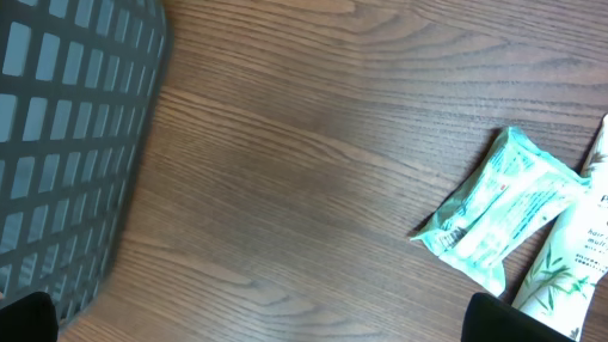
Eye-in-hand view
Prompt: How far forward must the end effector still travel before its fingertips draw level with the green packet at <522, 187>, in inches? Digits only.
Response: 7.9

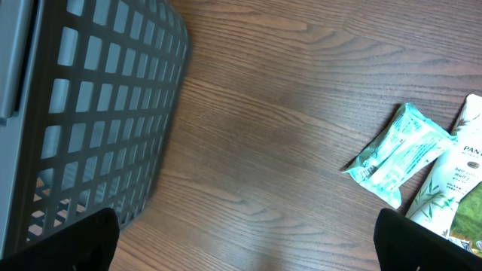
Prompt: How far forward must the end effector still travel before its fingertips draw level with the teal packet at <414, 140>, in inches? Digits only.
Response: 7.9

